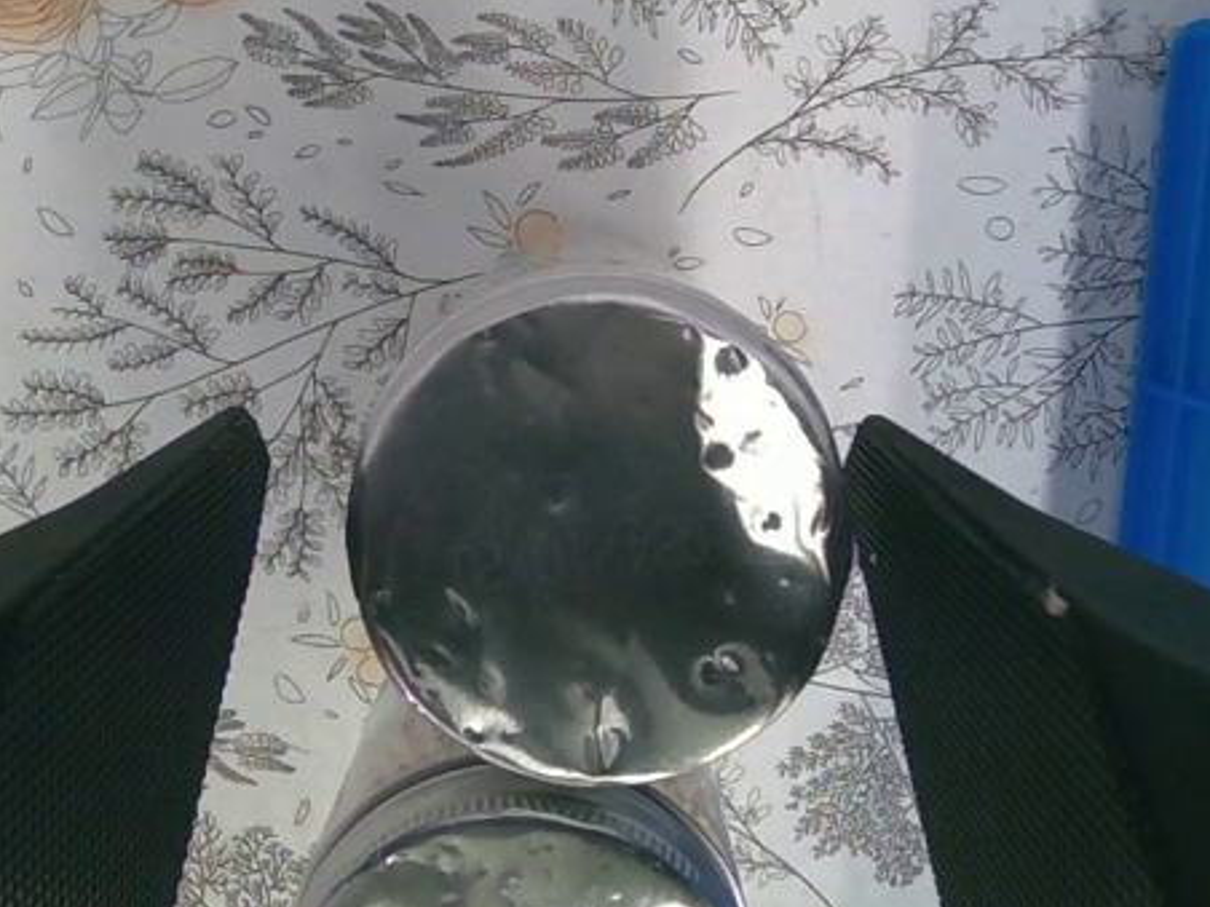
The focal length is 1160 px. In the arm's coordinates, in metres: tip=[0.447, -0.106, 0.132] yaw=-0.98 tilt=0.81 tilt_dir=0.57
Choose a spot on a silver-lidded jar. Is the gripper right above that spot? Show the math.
Silver-lidded jar: pixel (598, 515)
Spot straight below the gripper: (559, 432)
Error right in the image ≈ 0.004 m
Error up in the image ≈ -0.004 m
Image right, in the arm's axes = (cos(yaw), sin(yaw)) = (cos(-0.98), sin(-0.98)) = (0.557, -0.830)
Image up, in the arm's axes = (-sin(yaw), cos(yaw)) = (0.830, 0.557)
Move = error right * image right + error up * image up = 0.004 * (0.557, -0.830) + (-0.004) * (0.830, 0.557) = (-0.001, -0.006) m
New position = tip + move = (0.447, -0.106) + (-0.001, -0.006) = (0.446, -0.112) m
Length of the move = sqrt((-0.001)^2 + (-0.006)^2) = 0.006 m
Lined up (within 0.02 m)? 0.006 < 0.02, so yes
